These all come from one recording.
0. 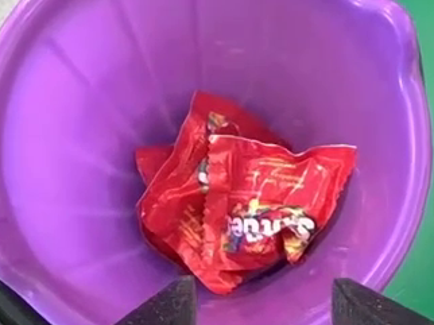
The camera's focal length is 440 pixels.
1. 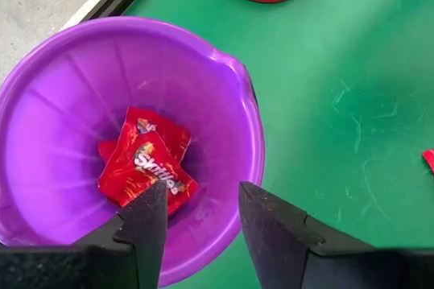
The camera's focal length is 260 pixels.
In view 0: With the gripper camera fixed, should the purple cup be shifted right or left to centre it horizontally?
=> left
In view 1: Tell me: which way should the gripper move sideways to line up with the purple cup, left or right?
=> left
